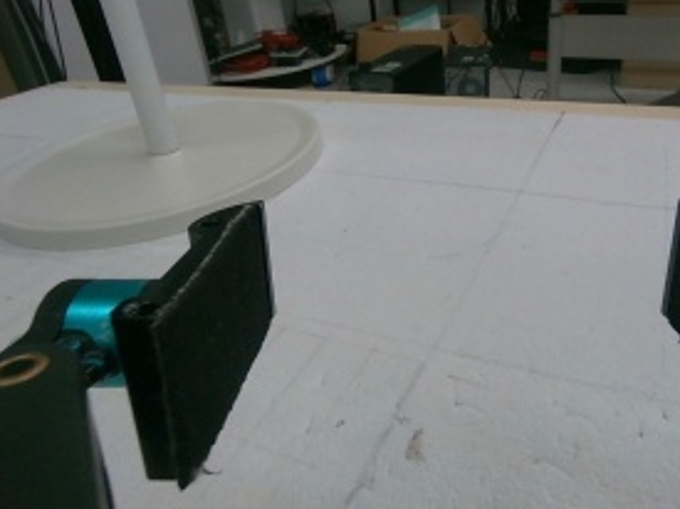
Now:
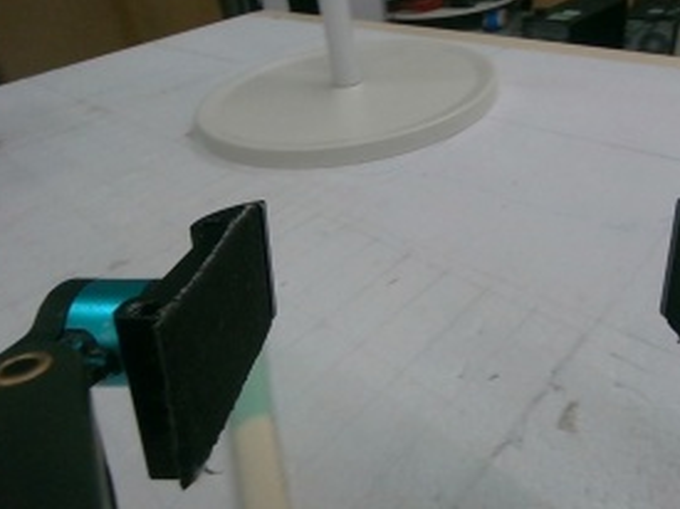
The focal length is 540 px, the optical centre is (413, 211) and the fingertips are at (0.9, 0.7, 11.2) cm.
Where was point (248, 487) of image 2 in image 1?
out of view
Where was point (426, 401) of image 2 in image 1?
[274, 465]
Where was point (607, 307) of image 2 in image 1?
[440, 333]
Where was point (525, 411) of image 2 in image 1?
[374, 450]
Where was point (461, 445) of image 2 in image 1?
[313, 502]
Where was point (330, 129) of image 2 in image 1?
[149, 200]
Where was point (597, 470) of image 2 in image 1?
[445, 490]
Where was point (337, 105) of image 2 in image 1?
[155, 173]
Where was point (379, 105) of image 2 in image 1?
[202, 169]
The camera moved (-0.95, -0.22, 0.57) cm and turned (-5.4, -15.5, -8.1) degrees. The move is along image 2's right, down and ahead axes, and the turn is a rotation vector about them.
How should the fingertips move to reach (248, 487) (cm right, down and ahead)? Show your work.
Same point in image 1: out of view, so can't triangulate
Estimated depth ≈ 14.3 cm
Right of the camera = (x − centre x) × depth ÷ focal length = (248 − 413) × 14.3 ÷ 540 = -4.4 cm
Down from the camera = (y − centre y) × depth ÷ focal length = (487 − 211) × 14.3 ÷ 540 = 7.3 cm
Offset = (right, down, depth) − fingertips = (-4.4, 7.3, 14.3) − (0.9, 0.7, 11.2) = (-5.3, 6.6, 3.1) cm
If I closed now, would that point be between the fingertips? no
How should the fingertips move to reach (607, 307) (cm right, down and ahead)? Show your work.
Same point in image 1: (440, 333)
Lens distortion: small
With the camera's turn undone = (440, 333) rotated by (5.4, 15.5, 8.1) degrees = (575, 298)
Parallax in x = 575 − 607 = -32 px
Pixels from centre = 575 − 413 = 162 px
Depth = (focal length × move right − pixels from centre × move ahead) ÷ parallax = (540 × (-0.95) − 162 × 0.57) ÷ (-32) = (-513 − 92.34) ÷ (-32) = -605.34 ÷ (-32) = 18.9 cm
Right of the camera = (x − centre x) × depth ÷ focal length = (607 − 413) × 18.9 ÷ 540 = 6.8 cm
Down from the camera = (y − centre y) × depth ÷ focal length = (307 − 211) × 18.9 ÷ 540 = 3.4 cm
Offset = (right, down, depth) − fingertips = (6.8, 3.4, 18.9) − (0.9, 0.7, 11.2) = (5.9, 2.7, 7.7) cm
If I closed now, would that point be between the fingertips? no
